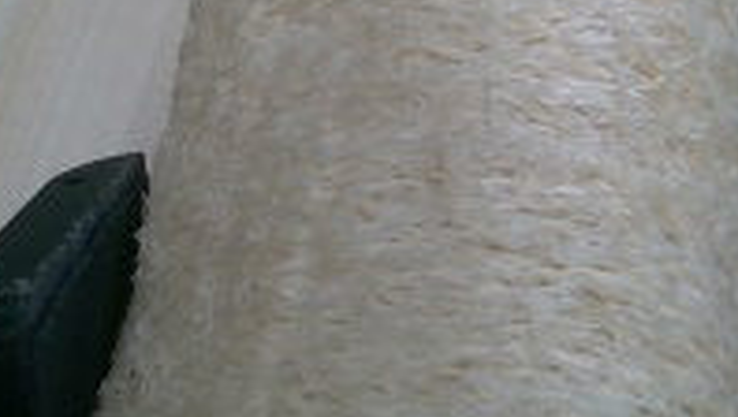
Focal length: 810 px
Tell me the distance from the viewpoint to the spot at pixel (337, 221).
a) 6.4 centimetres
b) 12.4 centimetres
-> a
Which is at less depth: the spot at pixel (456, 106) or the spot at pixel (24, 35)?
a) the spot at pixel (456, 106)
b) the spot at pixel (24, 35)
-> a
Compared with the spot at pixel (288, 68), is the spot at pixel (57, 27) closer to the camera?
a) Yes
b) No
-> b
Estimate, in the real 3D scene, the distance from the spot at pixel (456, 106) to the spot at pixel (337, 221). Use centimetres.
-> 1.3 centimetres
